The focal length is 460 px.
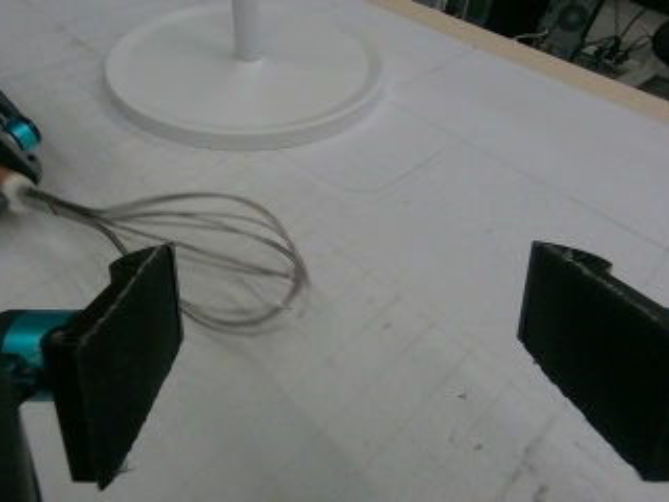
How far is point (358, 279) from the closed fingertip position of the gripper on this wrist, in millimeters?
109

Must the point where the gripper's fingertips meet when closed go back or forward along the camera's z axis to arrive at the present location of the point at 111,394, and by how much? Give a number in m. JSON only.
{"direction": "back", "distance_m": 0.044}

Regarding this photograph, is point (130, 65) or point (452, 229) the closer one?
point (452, 229)

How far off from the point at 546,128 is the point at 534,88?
0.056 metres

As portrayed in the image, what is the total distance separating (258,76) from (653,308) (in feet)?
0.988

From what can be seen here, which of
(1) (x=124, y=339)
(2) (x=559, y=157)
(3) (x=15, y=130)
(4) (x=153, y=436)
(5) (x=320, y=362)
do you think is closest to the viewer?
(1) (x=124, y=339)

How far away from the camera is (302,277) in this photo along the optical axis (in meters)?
0.219

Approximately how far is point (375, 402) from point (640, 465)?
0.380 feet

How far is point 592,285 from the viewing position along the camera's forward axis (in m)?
0.082

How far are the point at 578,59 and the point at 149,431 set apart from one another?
208.8 centimetres

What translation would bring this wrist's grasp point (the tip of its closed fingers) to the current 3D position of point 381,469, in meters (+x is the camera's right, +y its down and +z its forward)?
(0.016, 0.072, 0.052)

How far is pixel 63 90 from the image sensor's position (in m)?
0.310

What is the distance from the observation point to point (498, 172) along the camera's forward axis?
286mm

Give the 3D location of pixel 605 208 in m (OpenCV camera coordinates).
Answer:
(0.155, -0.025, 0.271)

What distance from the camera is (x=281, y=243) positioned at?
232 mm

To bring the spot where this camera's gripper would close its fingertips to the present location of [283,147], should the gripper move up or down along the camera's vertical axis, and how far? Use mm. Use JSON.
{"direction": "up", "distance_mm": 72}

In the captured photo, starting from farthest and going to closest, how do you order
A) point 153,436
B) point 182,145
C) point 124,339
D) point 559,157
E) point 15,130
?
point 559,157 > point 182,145 > point 15,130 > point 153,436 > point 124,339

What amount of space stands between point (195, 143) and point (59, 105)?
0.360 feet

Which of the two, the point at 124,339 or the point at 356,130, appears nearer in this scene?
the point at 124,339

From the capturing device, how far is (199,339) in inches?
7.54

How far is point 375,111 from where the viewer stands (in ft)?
1.056

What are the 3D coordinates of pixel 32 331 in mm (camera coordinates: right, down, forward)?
(-50, 13, 71)

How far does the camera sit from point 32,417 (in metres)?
0.163

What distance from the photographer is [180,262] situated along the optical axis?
0.218 m

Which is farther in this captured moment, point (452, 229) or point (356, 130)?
point (356, 130)

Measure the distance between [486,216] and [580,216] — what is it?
54mm

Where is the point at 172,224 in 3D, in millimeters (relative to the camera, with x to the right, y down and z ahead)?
(-86, -14, 234)
